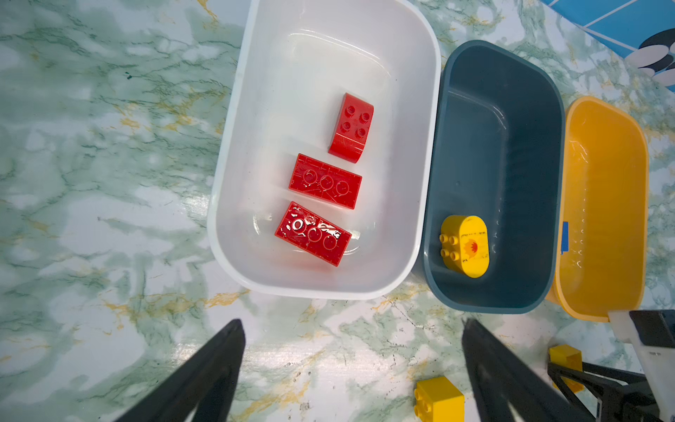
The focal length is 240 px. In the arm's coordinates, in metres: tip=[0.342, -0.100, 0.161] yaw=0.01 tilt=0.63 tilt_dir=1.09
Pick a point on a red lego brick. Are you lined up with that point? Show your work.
Red lego brick: at (306, 230)
Where the gripper would land if lowered vertically: (304, 268)
Gap right in the picture ≈ 0.001 m
Gap up in the picture ≈ 0.031 m
Picture right, in the arm's axes = (cos(yaw), sin(yaw)) = (cos(0.01), sin(0.01)) = (1.000, 0.010)
Picture up, in the arm's axes = (-sin(yaw), cos(yaw)) = (-0.010, 1.000)
Move = gap right * picture right + gap up * picture up = 0.001 * (1.000, 0.010) + 0.031 * (-0.010, 1.000) = (0.001, 0.031) m
New position = tip + move = (0.342, -0.100) + (0.001, 0.031) = (0.343, -0.069) m
Length of the move = sqrt(0.001^2 + 0.031^2) = 0.031 m
Lined up (within 0.02 m)? 0.031 >= 0.02, so no
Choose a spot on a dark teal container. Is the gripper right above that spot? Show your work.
Dark teal container: at (495, 178)
Where the gripper would land if lowered vertically: (304, 268)
Gap right in the picture ≈ 0.250 m
Gap up in the picture ≈ 0.089 m
Picture right, in the arm's axes = (cos(yaw), sin(yaw)) = (cos(0.01), sin(0.01)) = (1.000, 0.010)
Picture up, in the arm's axes = (-sin(yaw), cos(yaw)) = (-0.010, 1.000)
Move = gap right * picture right + gap up * picture up = 0.250 * (1.000, 0.010) + 0.089 * (-0.010, 1.000) = (0.249, 0.091) m
New position = tip + move = (0.342, -0.100) + (0.249, 0.091) = (0.591, -0.009) m
Length of the move = sqrt(0.249^2 + 0.091^2) = 0.265 m
Lined up (within 0.02 m)? 0.265 >= 0.02, so no
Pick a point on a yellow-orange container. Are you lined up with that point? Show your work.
Yellow-orange container: at (598, 283)
Where the gripper would land if lowered vertically: (304, 268)
Gap right in the picture ≈ 0.405 m
Gap up in the picture ≈ -0.048 m
Picture right, in the arm's axes = (cos(yaw), sin(yaw)) = (cos(0.01), sin(0.01)) = (1.000, 0.010)
Picture up, in the arm's axes = (-sin(yaw), cos(yaw)) = (-0.010, 1.000)
Move = gap right * picture right + gap up * picture up = 0.405 * (1.000, 0.010) + (-0.048) * (-0.010, 1.000) = (0.405, -0.044) m
New position = tip + move = (0.342, -0.100) + (0.405, -0.044) = (0.747, -0.144) m
Length of the move = sqrt(0.405^2 + (-0.044)^2) = 0.407 m
Lined up (within 0.02 m)? 0.407 >= 0.02, so no
